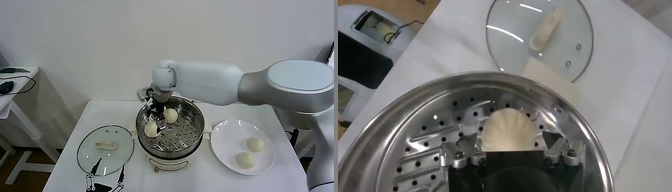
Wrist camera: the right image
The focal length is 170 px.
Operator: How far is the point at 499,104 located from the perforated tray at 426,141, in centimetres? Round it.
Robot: My estimate is 12 centimetres.
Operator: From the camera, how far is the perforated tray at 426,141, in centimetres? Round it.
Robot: That's 24 centimetres.
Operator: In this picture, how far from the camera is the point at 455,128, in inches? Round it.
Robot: Close to 10 inches.
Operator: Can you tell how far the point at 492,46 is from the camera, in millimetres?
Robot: Roughly 411 millimetres from the viewpoint.
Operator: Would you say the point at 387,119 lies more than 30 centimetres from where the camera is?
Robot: no
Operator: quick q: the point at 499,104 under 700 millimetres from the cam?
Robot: yes
